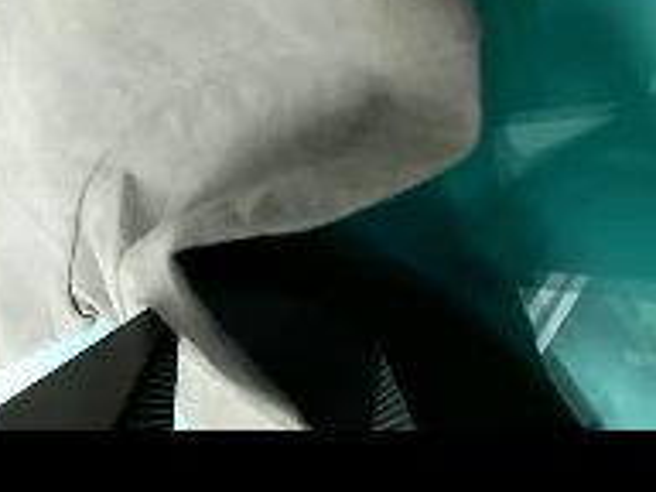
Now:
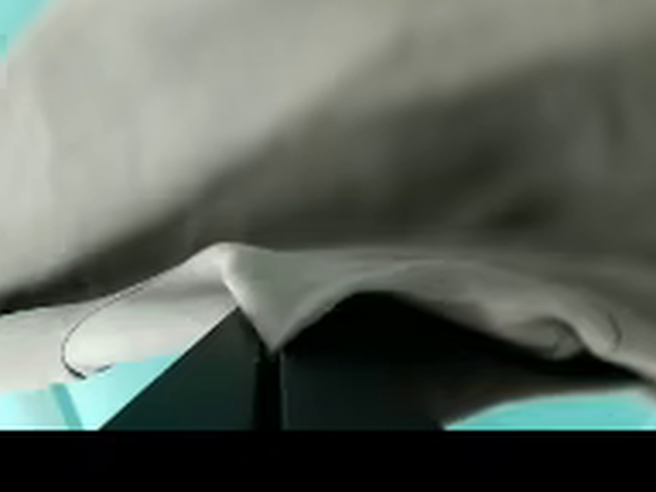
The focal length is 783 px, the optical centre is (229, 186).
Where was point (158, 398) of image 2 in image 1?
on the gripper
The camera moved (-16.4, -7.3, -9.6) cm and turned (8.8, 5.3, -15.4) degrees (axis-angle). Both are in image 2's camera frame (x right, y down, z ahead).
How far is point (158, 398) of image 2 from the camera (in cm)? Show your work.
Same point in image 1: it moves with the camera, so can't triangulate
Depth by eye ~ 13.7 cm
